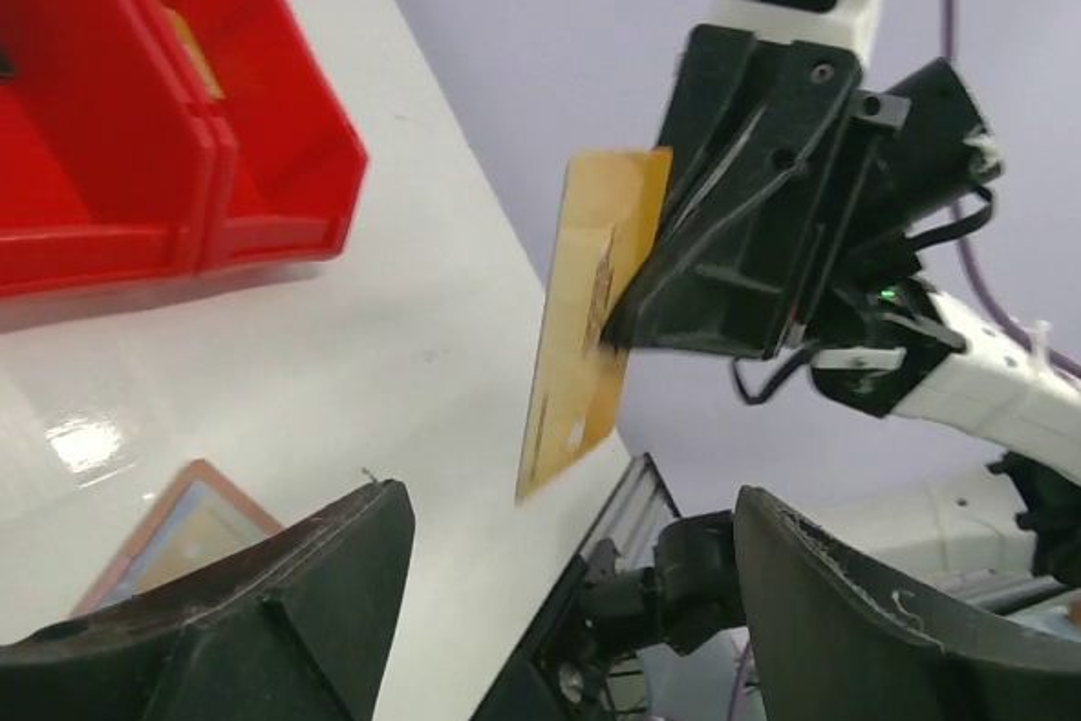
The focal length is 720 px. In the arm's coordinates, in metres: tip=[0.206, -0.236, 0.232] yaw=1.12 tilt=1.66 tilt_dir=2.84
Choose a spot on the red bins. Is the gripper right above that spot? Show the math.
Red bins: at (165, 134)
Where the gripper would land: below the image
Error right in the image: about -0.099 m
Error up in the image: about 0.211 m
Image right, in the arm's axes = (cos(yaw), sin(yaw)) = (cos(1.12), sin(1.12)) = (0.436, 0.900)
Image up, in the arm's axes = (-sin(yaw), cos(yaw)) = (-0.900, 0.436)
Move = error right * image right + error up * image up = -0.099 * (0.436, 0.900) + 0.211 * (-0.900, 0.436) = (-0.233, 0.003) m
New position = tip + move = (0.206, -0.236) + (-0.233, 0.003) = (-0.027, -0.233) m
Length of the move = sqrt((-0.233)^2 + 0.003^2) = 0.233 m
Lined up (within 0.02 m)? 0.233 >= 0.02, so no
